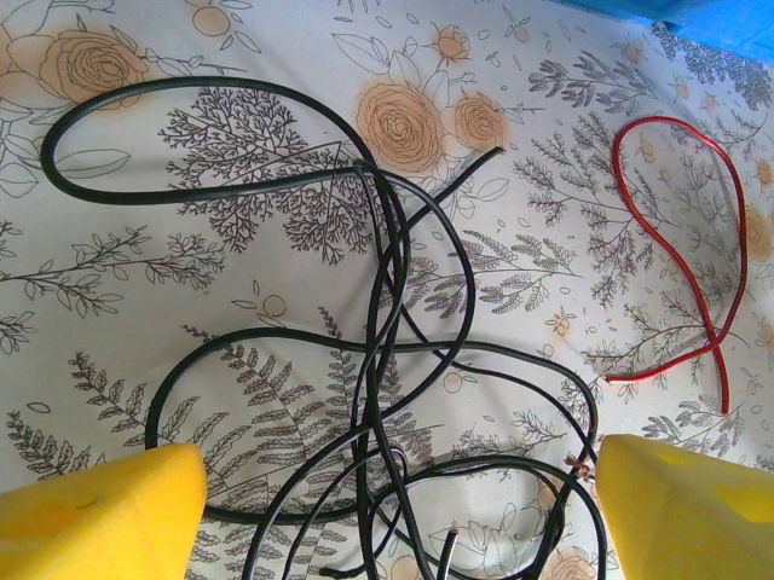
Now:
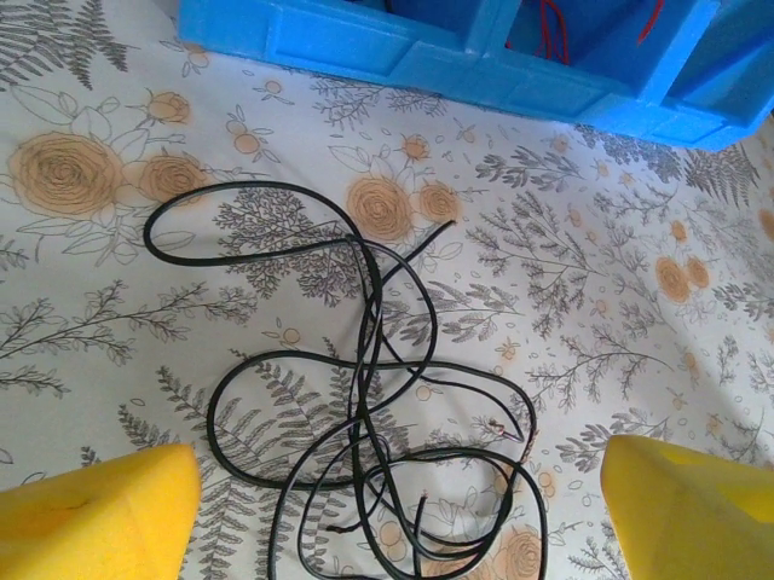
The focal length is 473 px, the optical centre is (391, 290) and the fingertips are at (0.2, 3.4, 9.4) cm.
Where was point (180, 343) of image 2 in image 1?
[107, 318]
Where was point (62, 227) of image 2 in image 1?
out of view
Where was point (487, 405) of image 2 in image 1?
[533, 398]
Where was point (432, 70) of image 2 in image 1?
out of view
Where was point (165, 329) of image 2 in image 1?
[82, 297]
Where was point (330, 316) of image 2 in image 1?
[329, 278]
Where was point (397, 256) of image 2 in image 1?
[424, 195]
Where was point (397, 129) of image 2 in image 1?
[427, 17]
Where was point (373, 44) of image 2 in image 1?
out of view
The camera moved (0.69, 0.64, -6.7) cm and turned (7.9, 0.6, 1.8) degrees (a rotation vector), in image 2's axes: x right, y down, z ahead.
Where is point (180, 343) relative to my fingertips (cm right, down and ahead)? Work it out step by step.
Match in image 1: (107, 318)
Lens distortion: small
With the camera's turn undone = (107, 318) rotated by (-7.9, -0.6, -1.8) degrees = (97, 394)
Shift in x = 97 - 180 = -83 px
Pixels from centre = 97 - 391 = -294 px
Depth = (focal length × move right - pixels from centre × move ahead) / shift = (473 × 0.69 - (-294) × (-6.7)) / (-83) = (326.37 - 1969.8) / (-83) = -1643.43 / (-83) = 19.8 cm
Right of the camera = (x - centre x) × depth / focal length = (180 - 391) × 19.8 / 473 = -8.8 cm
Down from the camera = (y - centre y) × depth / focal length = (343 - 290) × 19.8 / 473 = 2.2 cm
Offset = (right, down, depth) - fingertips = (-8.8, 2.2, 19.8) - (0.2, 3.4, 9.4) = (-9.0, -1.2, 10.4) cm
Would the fingertips close on that exact spot? no
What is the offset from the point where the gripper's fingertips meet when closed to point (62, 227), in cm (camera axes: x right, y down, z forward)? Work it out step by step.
Match in image 1: out of view, so can't triangulate
Depth by eye ≈ 19.0 cm
Right of the camera ≈ -13.4 cm
Down from the camera ≈ -2.6 cm
Offset = (right, down, depth) - fingertips = (-13.4, -2.6, 19.0) - (0.2, 3.4, 9.4) = (-13.6, -6.0, 9.6) cm
Would the fingertips close on that exact spot? no
